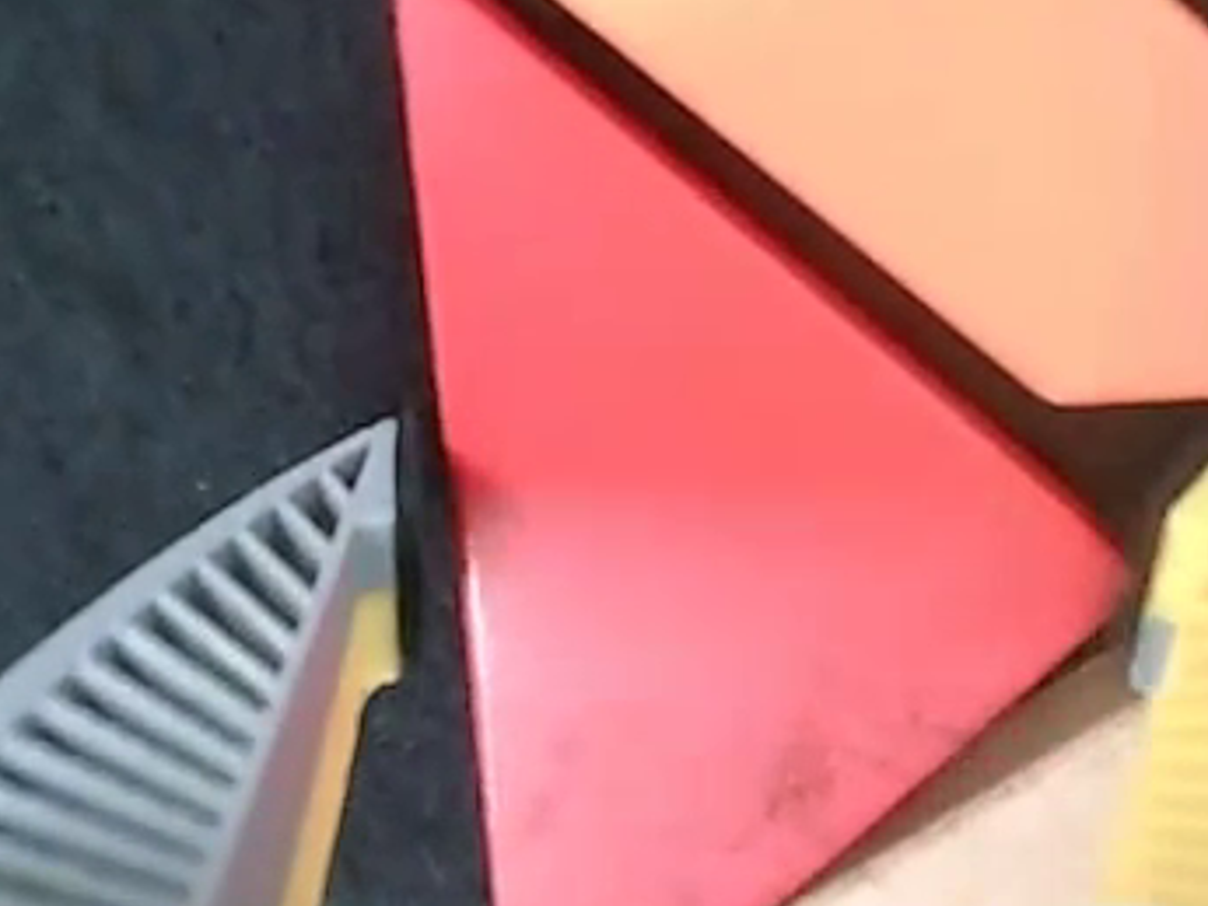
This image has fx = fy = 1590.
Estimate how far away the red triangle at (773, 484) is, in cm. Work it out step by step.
True size ~ 3.8 cm
Edge pixels: (463, 519), (1023, 456)
Apparent size = sqrt((1023 - 463)**2 + (519 - 456)**2) = 564 px
Distance = focal length * true size / apparent size = 1590 * 3.8 / 564 = 10.7 cm
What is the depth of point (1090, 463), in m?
0.114
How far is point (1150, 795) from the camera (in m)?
0.091
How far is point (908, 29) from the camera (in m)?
0.102
